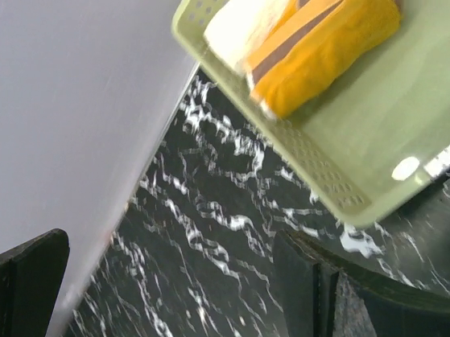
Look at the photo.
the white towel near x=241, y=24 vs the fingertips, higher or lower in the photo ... Higher
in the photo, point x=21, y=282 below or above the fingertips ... Below
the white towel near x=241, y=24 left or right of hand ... Right
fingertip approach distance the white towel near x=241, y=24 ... 10 in
